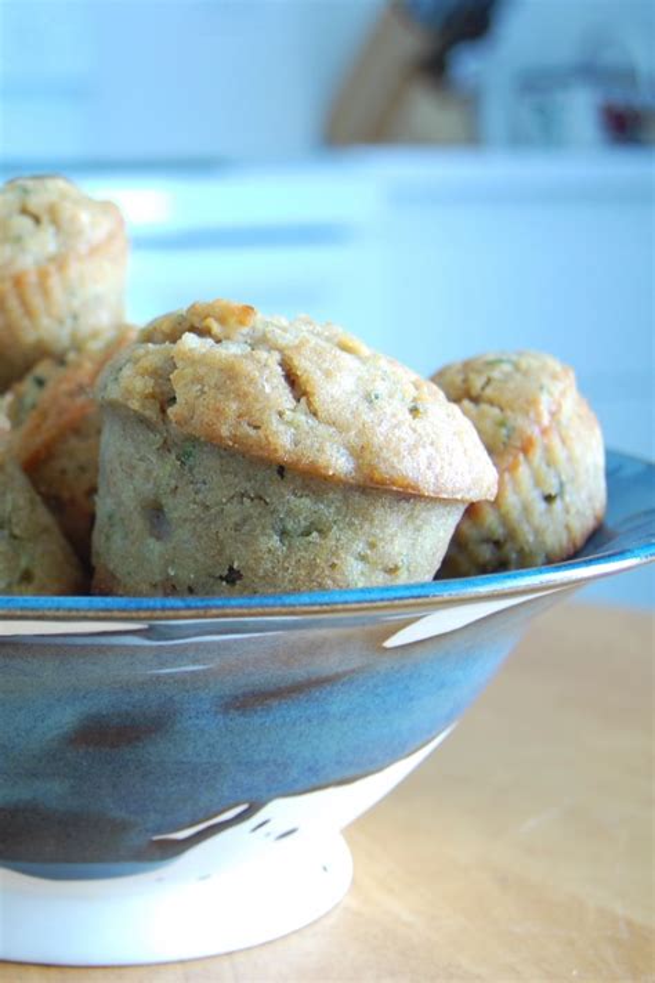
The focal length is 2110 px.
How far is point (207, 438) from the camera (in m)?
0.36
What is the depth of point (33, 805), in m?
0.36
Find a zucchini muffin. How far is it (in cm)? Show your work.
Location: (274, 461)
Edge pixels: (102, 452), (495, 474)
Apparent size = sqrt((495 - 102)^2 + (474 - 452)^2) = 394 px
Real size: about 6.9 cm
Depth = focal length * real size / apparent size = 2110 * 6.9 / 394 = 37.0 cm
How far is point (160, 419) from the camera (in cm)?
37.2
